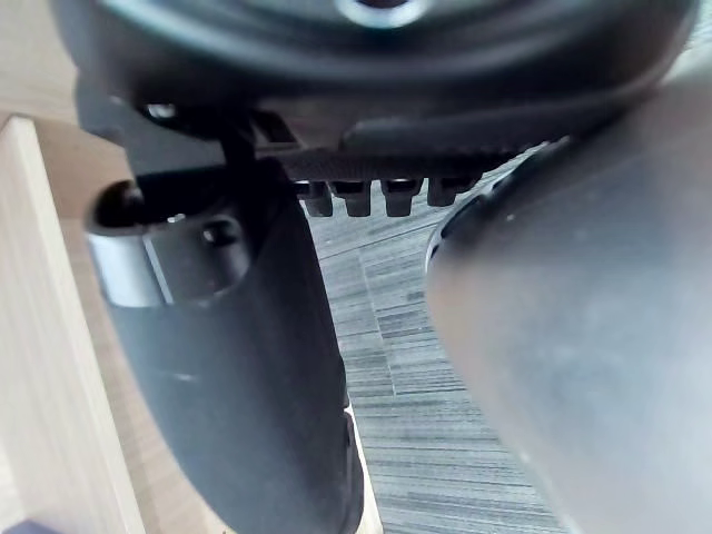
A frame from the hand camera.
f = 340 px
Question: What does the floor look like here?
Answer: Grey, streaky-patterned flooring with visible seams

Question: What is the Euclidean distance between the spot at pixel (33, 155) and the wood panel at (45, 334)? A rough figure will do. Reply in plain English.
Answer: Roughly 19 centimeters in a straight line.

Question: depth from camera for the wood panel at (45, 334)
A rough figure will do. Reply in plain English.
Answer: 35 centimeters or so.

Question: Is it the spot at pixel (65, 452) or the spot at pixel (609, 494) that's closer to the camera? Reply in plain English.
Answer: The spot at pixel (609, 494), it seems.

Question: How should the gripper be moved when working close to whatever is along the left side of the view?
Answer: Move it slowly and keep the fingers clear so they don't scrape the pale wood.

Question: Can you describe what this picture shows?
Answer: A close view past a dark gripper and its two fingers, with pale wooden boards on the left and a grey patterned floor beyond.

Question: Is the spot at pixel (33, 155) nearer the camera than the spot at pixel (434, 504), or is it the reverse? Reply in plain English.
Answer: Closer: the spot at pixel (33, 155)

